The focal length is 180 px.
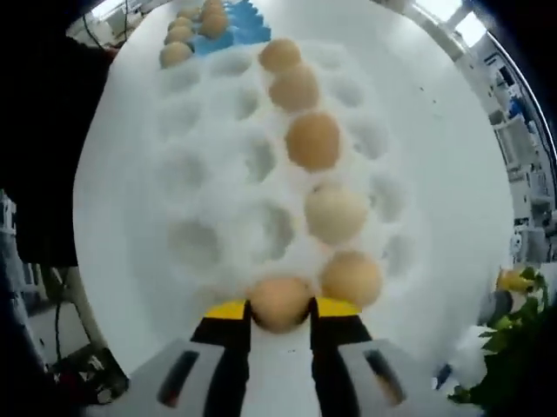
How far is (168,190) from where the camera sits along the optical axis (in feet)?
0.390

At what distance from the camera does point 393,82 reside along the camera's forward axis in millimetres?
181

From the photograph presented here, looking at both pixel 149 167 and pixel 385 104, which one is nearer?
pixel 149 167

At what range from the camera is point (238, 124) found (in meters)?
0.124

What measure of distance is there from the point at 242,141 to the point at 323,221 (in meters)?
0.080

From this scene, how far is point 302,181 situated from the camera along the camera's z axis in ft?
0.400

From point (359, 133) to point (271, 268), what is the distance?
0.427ft

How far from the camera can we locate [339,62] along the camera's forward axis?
14.5 cm

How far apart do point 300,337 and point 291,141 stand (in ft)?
0.531

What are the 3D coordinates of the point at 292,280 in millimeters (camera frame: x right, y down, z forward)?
(8, 43, 112)

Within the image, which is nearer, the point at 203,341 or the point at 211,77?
the point at 203,341

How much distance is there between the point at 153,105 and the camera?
0.122 m

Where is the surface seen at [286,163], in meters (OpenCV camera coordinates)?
(0.004, -0.034, 0.122)

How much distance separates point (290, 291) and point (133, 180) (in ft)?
0.553

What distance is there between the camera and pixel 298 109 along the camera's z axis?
125 millimetres

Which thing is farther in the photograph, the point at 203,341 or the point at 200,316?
the point at 200,316

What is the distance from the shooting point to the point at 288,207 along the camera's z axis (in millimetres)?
119

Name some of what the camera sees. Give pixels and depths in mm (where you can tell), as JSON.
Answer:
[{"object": "white tray", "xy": [205, 191], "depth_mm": 119}, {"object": "blue egg tray", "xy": [232, 26]}]
